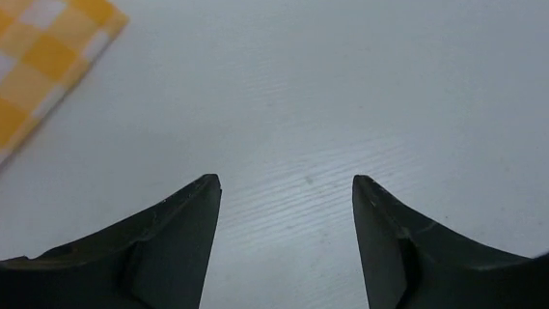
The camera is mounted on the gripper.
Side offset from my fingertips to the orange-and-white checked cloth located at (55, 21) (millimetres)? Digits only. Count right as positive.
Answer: -175
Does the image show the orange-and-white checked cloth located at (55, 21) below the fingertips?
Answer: no
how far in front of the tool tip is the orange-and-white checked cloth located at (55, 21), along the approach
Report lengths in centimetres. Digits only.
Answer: 15.6
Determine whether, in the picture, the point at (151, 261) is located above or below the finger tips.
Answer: below
